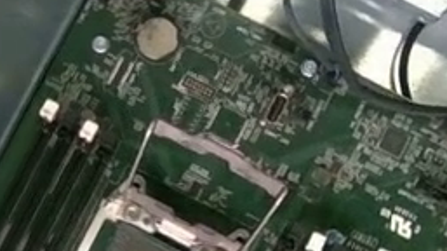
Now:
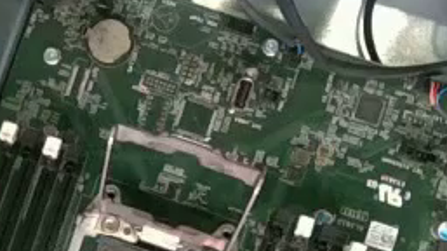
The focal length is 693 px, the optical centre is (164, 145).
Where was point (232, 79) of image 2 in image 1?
[267, 93]
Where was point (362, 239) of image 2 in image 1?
out of view
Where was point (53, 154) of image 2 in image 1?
[88, 137]
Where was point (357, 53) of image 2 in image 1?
[390, 86]
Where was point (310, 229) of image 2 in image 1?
[321, 246]
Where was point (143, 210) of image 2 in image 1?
[165, 203]
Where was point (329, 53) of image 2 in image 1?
[364, 82]
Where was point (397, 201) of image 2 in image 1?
[407, 233]
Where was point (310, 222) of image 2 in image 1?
[321, 239]
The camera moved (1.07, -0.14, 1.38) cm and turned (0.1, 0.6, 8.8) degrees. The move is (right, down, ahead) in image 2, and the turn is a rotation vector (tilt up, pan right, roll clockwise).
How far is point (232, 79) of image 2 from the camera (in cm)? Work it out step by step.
In image 1: (267, 93)
Lens distortion: small
With the camera's turn undone = (267, 93) rotated by (-0.1, -0.6, -8.8) degrees = (251, 80)
Disparity in x = 251 - 232 = 19 px
Pixels from centre = 251 - 164 = 87 px
Depth = (focal length * move right - pixels from centre * move ahead) / disparity = (693 * 1.07 - 87 * 1.38) / 19 = (741.51 - 120.06) / 19 = 621.45 / 19 = 32.7 cm
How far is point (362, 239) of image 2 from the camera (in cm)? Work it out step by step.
In image 1: out of view, so can't triangulate
Depth ~ 31.2 cm
